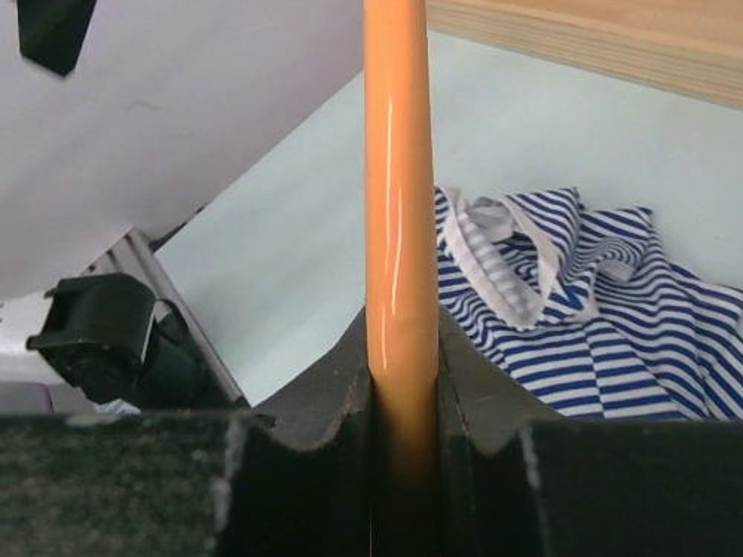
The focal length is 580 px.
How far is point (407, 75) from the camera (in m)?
0.101
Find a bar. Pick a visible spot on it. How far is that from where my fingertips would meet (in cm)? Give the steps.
Where the fingertips would meet: pixel (406, 316), depth ≈ 14.9 cm
Bar: pixel (404, 388), depth ≈ 9.4 cm
Forward = object depth − fingertip depth = 9.4 − 14.9 = -5.5 cm
Right of the fingertips ≈ 0.0 cm
Down from the fingertips ≈ 0.5 cm
Distance = √(forward² + right² + down²) = √((-5.5)² + 0.0² + 0.5²) = 5.5 cm
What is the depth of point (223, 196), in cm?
73.3
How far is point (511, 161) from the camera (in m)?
0.562
